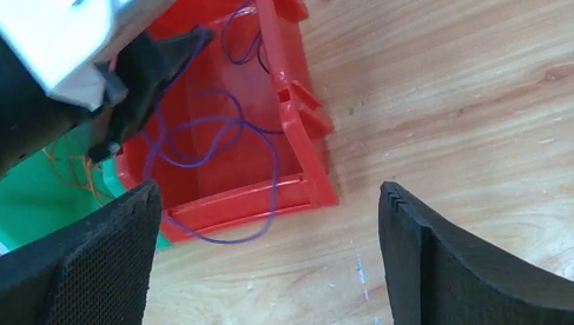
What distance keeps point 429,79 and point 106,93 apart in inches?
8.29

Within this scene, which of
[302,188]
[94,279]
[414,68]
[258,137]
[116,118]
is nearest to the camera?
[94,279]

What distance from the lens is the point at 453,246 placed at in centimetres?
9.4

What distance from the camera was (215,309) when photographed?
0.359 m

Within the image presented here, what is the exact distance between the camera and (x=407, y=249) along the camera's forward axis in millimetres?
111

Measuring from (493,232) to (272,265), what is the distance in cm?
14.2

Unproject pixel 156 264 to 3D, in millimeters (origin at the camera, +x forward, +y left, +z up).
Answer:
(385, 97, -75)

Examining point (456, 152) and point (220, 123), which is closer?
point (456, 152)

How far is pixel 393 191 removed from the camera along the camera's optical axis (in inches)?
5.37

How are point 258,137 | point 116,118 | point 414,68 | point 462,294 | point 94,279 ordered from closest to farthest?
1. point 462,294
2. point 94,279
3. point 116,118
4. point 414,68
5. point 258,137

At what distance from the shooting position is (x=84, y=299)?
0.095 m

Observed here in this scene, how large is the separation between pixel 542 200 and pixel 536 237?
0.021 m

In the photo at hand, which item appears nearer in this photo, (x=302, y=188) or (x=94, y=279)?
(x=94, y=279)

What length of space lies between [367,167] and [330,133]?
3.5 cm

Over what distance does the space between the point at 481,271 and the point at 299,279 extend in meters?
0.263

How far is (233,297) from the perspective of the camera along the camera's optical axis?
0.355 metres

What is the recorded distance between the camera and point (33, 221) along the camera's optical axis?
15.08 inches

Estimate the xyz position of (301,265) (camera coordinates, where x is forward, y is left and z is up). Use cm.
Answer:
(33.9, -1.0, -6.7)

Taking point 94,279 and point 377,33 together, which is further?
point 377,33

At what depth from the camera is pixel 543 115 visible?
292 mm

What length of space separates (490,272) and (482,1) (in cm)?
28.0

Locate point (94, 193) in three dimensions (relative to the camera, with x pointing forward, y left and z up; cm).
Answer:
(40.7, 15.3, -2.4)

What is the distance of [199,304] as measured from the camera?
1.196 ft
